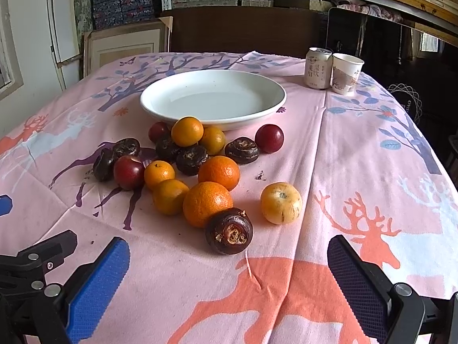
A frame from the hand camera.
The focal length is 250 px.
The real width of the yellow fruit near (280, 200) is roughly 1.6 inches.
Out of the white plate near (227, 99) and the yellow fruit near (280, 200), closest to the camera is the yellow fruit.
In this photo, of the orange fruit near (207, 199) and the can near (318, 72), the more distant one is the can.
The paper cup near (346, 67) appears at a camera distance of 17.8 inches.
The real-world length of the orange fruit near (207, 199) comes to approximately 1.8 inches.
